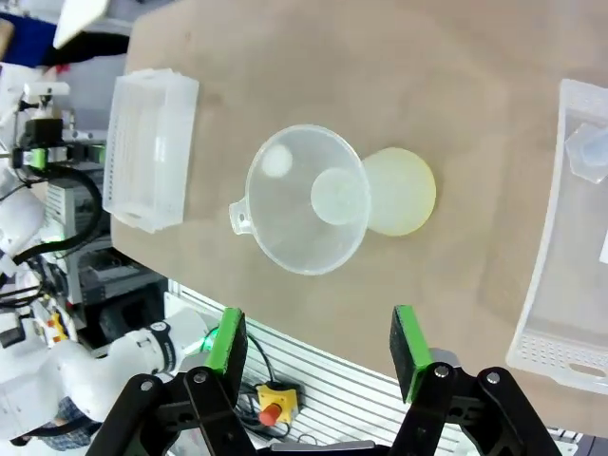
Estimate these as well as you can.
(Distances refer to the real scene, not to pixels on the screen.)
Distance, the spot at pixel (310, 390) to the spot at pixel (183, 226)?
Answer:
approx. 43.8 cm
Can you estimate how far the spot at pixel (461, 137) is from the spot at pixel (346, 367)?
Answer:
approx. 48.4 cm
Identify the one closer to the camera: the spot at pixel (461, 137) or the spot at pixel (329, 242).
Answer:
the spot at pixel (329, 242)
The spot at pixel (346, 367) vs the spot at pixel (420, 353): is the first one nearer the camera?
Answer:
nope
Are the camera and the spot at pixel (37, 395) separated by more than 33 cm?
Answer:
yep
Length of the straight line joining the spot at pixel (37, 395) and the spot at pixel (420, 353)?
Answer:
approx. 70.7 cm
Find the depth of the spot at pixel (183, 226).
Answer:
approx. 62.8 cm
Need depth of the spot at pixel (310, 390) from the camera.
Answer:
approx. 69.9 cm
